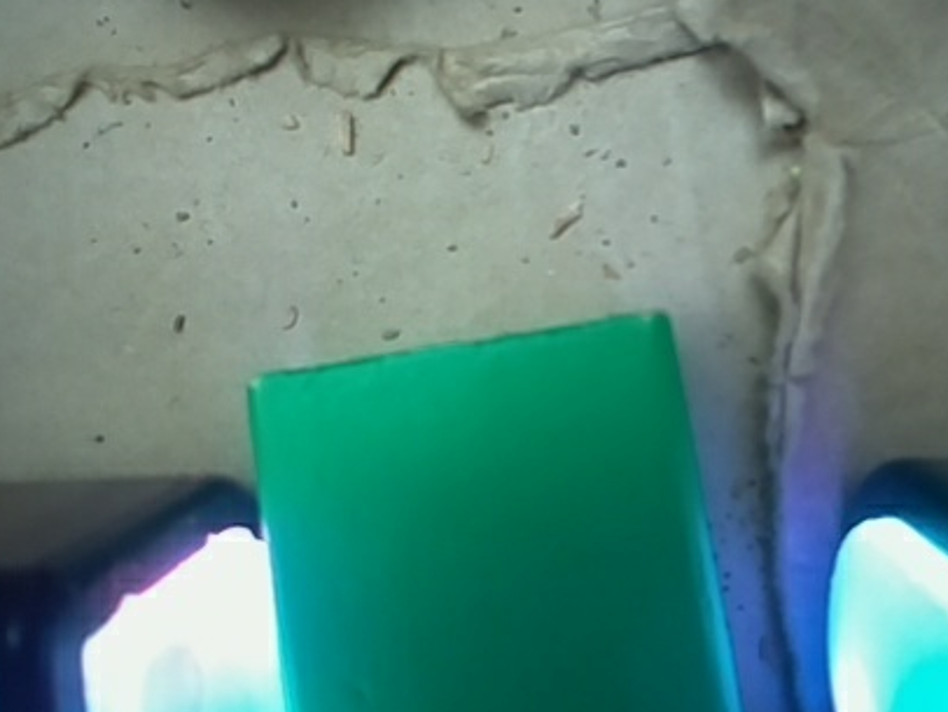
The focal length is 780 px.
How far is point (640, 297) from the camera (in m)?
0.067
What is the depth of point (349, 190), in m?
0.070
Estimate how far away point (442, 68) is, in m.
0.070
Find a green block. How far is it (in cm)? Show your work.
Position in the image: (503, 610)
Opposite edges: (281, 622), (710, 554)
Span in the image = √((710 − 281)² + (622 − 554)²) = 434 px
True span ≈ 2.9 cm
Distance from the camera = focal length × true span ÷ span in the image = 780 × 2.9 ÷ 434 = 5.2 cm
